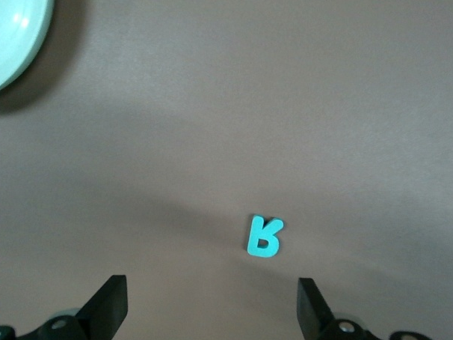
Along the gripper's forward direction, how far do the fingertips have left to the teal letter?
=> 8 centimeters
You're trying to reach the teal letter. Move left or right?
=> Right
